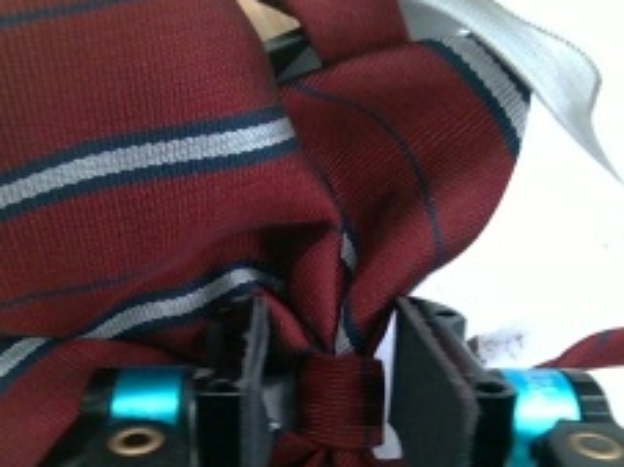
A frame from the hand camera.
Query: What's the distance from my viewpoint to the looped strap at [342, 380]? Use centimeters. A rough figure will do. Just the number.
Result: 8
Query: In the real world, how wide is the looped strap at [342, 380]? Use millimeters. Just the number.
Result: 12
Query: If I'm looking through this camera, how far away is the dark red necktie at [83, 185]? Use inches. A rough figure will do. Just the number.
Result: 3
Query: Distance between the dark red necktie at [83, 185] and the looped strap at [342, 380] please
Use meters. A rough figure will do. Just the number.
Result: 0.04
